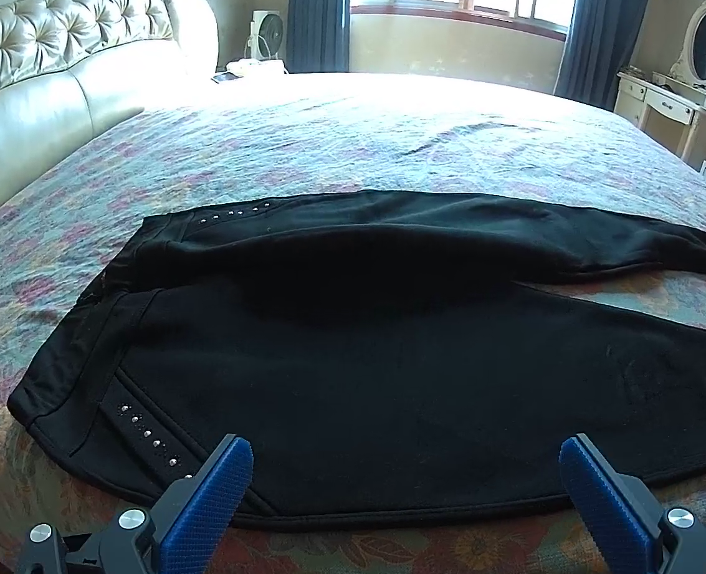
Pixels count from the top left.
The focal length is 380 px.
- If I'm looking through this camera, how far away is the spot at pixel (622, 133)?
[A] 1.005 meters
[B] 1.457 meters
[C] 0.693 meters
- [A] 1.005 meters
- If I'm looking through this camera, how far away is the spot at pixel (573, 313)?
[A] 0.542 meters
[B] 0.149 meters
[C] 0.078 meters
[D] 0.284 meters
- [D] 0.284 meters
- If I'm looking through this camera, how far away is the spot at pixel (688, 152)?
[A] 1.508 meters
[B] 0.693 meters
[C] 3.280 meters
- [A] 1.508 meters
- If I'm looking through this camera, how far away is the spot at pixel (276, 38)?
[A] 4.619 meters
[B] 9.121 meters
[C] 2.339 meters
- [C] 2.339 meters
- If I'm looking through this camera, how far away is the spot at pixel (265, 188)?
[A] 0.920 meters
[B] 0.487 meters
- [B] 0.487 meters
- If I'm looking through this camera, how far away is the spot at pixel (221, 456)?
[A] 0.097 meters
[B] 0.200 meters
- [A] 0.097 meters
